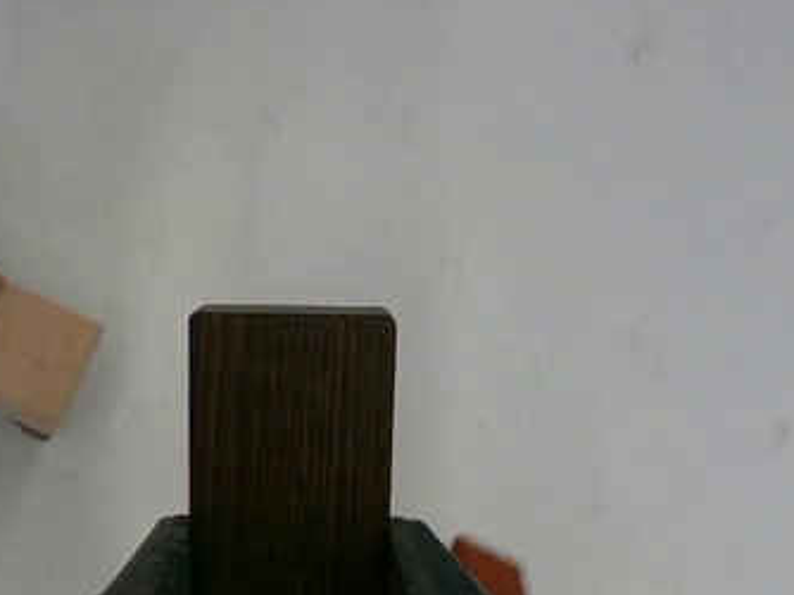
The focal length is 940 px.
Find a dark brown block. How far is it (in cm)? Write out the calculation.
Position in the image: (291, 420)
Edges: (191, 503), (388, 503)
Size in the image = 388 - 191 = 197 px
Real size: about 2.9 cm
Distance from the camera = focal length * real size / size in the image = 940 * 2.9 / 197 = 13.8 cm
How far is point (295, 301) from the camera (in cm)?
33.7
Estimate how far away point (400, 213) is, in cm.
35.8
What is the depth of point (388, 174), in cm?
35.9
